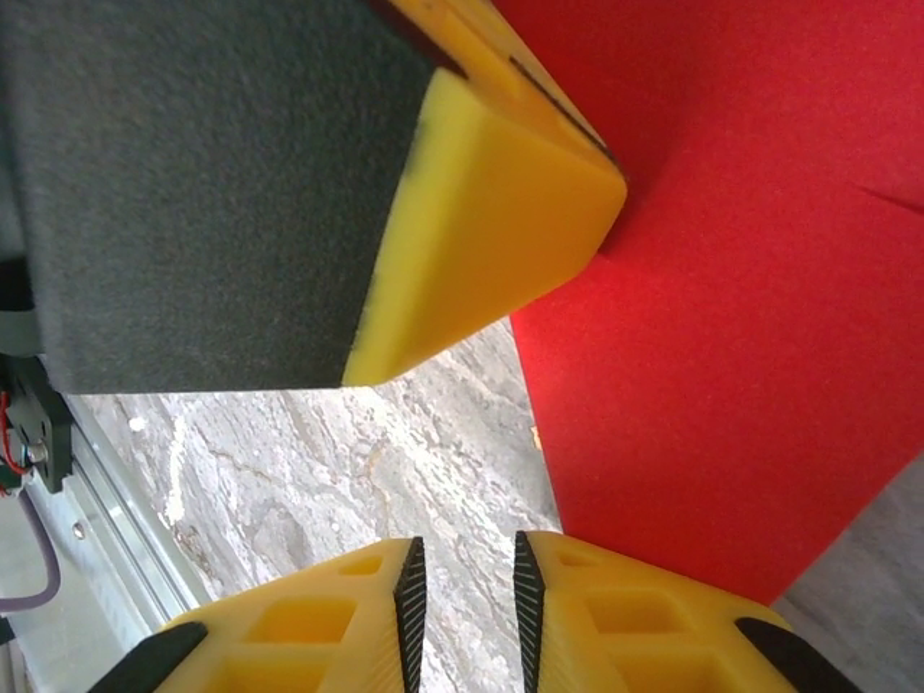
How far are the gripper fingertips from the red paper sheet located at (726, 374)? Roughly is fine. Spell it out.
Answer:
two inches
